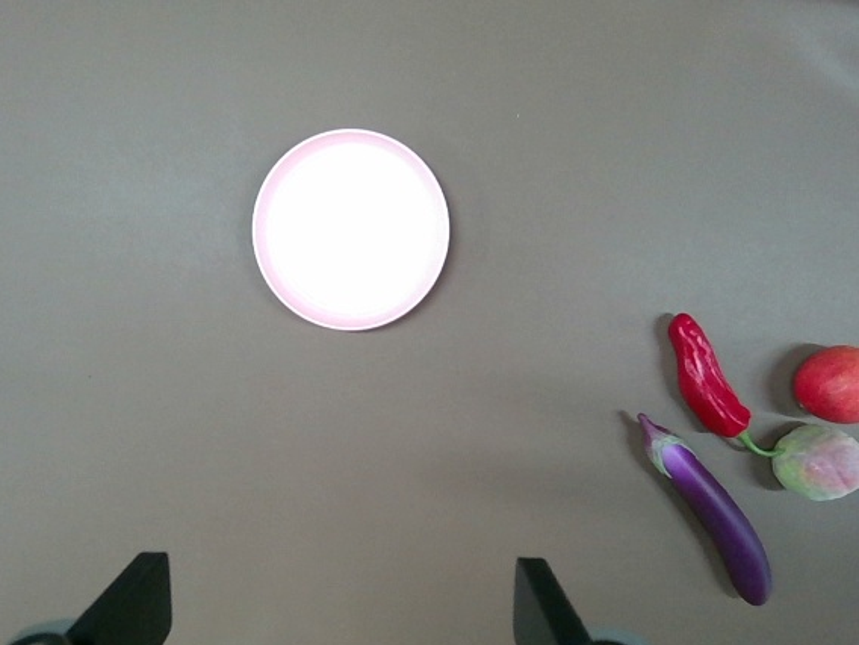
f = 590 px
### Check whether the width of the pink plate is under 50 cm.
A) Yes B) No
A

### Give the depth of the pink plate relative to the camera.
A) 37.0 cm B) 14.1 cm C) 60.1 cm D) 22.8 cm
C

